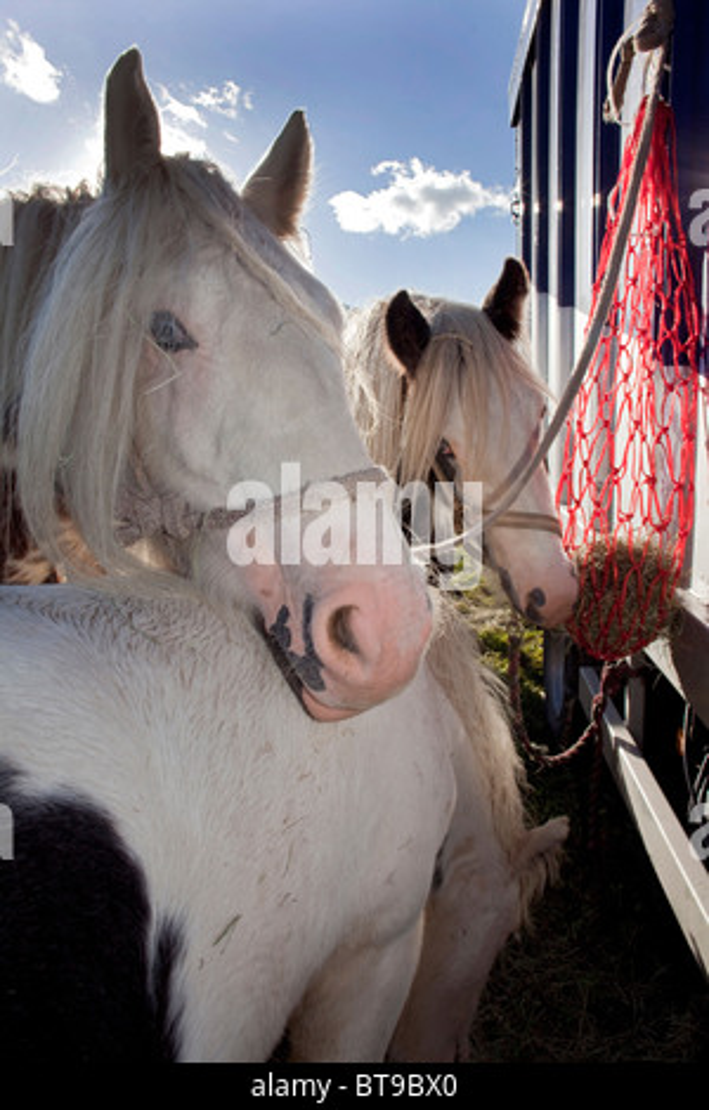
**I want the depth gap: how far behind the spot at pixel (50, 948) is the spot at pixel (145, 213)? Use a full sentence.**
Relative to the spot at pixel (50, 948), the spot at pixel (145, 213) is further back by 11.0 inches.

**The halter at (192, 520) is it farther from camera than the red hay net at (634, 421)? True or false?**
False.

**Camera-to-spot at pixel (369, 563) range? Tell me briefly.**
The spot at pixel (369, 563) sits 27.1 inches from the camera.

